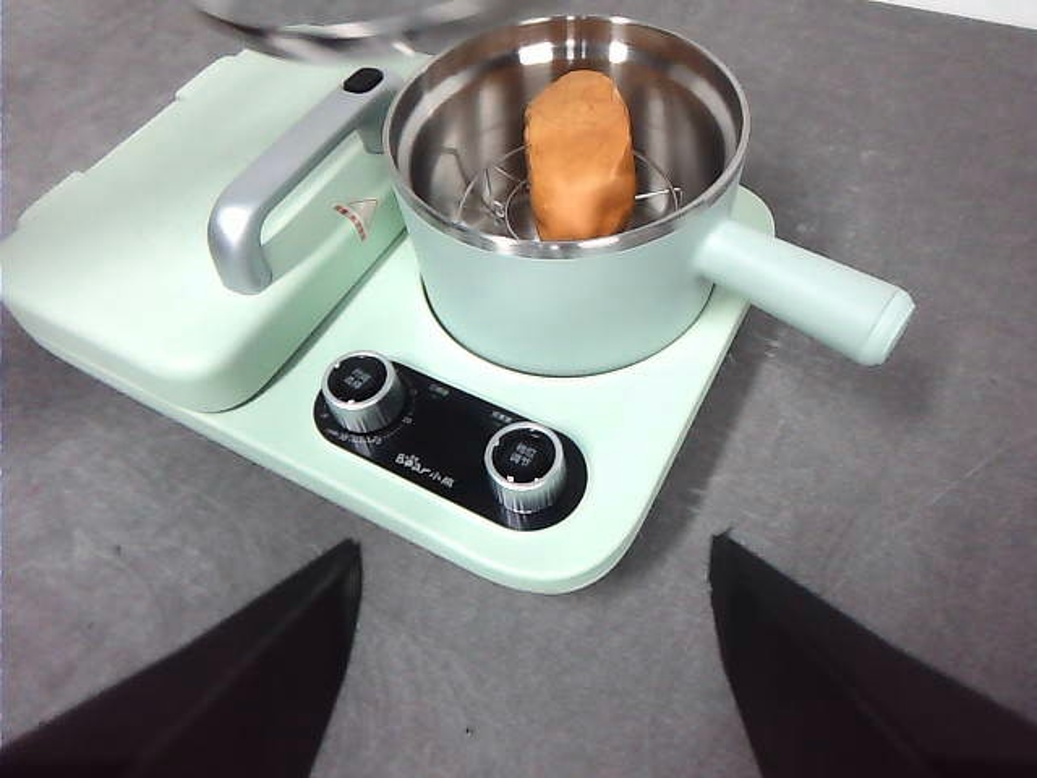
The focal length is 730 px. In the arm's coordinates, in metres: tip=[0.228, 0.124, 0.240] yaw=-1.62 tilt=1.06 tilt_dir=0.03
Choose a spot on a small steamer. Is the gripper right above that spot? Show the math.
Small steamer: at (566, 310)
Going straight down, the gripper lands: below the image
Gap right in the image ≈ 0.001 m
Gap up in the image ≈ 0.163 m
Image right, in the arm's axes = (cos(yaw), sin(yaw)) = (cos(-1.62), sin(-1.62)) = (-0.049, -0.999)
Image up, in the arm's axes = (-sin(yaw), cos(yaw)) = (0.999, -0.049)
Move = gap right · image right + gap up · image up = 0.001 · (-0.049, -0.999) + 0.163 · (0.999, -0.049) = (0.163, -0.009) m
New position = tip + move = (0.228, 0.124) + (0.163, -0.009) = (0.391, 0.115) m
Distance to move = √(0.163² + (-0.009)²) = 0.163 m
Lined up (within 0.02 m)? 0.163 ≥ 0.02, so no
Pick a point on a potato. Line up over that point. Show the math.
Potato: at (580, 156)
Going straight down, the gripper lands: below the image
Gap right in the image ≈ 0.011 m
Gap up in the image ≈ 0.215 m
Image right, in the arm's axes = (cos(yaw), sin(yaw)) = (cos(-1.62), sin(-1.62)) = (-0.049, -0.999)
Image up, in the arm's axes = (-sin(yaw), cos(yaw)) = (0.999, -0.049)
Move = gap right · image right + gap up · image up = 0.011 · (-0.049, -0.999) + 0.215 · (0.999, -0.049) = (0.214, -0.022) m
New position = tip + move = (0.228, 0.124) + (0.214, -0.022) = (0.442, 0.102) m
Distance to move = √(0.214² + (-0.022)²) = 0.215 m
Lined up before moving (within 0.02 m)? 0.215 ≥ 0.02, so no
